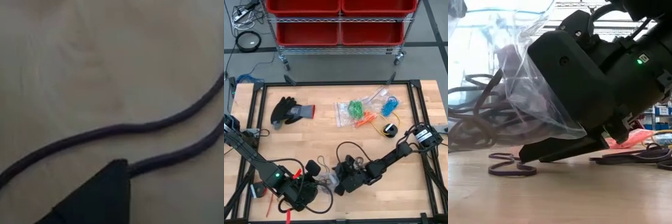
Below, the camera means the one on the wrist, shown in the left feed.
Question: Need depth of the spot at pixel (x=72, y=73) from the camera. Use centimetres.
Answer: 13.0 centimetres

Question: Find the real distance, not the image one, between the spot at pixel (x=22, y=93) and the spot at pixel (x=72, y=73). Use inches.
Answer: 0.7 inches

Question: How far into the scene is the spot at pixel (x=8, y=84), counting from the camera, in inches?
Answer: 5.3 inches

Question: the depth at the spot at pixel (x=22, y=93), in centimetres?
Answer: 13.1 centimetres

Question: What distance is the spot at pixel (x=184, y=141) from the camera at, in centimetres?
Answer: 10.9 centimetres

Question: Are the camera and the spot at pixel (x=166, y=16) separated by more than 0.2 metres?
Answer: No

